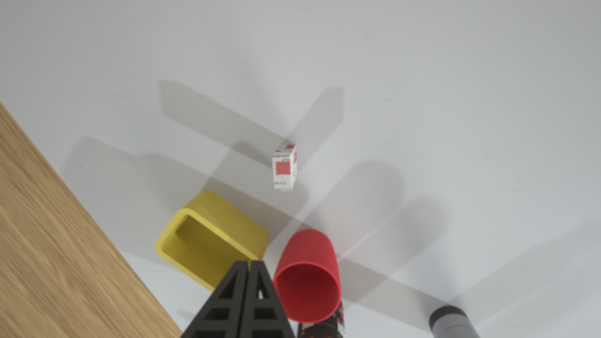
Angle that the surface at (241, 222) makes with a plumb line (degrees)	0
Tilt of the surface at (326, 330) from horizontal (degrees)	90
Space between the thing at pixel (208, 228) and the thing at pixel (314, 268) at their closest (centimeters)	1.7
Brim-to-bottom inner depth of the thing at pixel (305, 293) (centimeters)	7.9
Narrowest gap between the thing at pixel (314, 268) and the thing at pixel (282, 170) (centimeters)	6.4
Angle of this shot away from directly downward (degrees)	15
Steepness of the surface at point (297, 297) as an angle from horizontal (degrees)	87
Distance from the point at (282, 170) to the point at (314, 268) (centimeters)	15.2
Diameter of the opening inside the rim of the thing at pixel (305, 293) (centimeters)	6.4
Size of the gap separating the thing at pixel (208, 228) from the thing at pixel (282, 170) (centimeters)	6.8
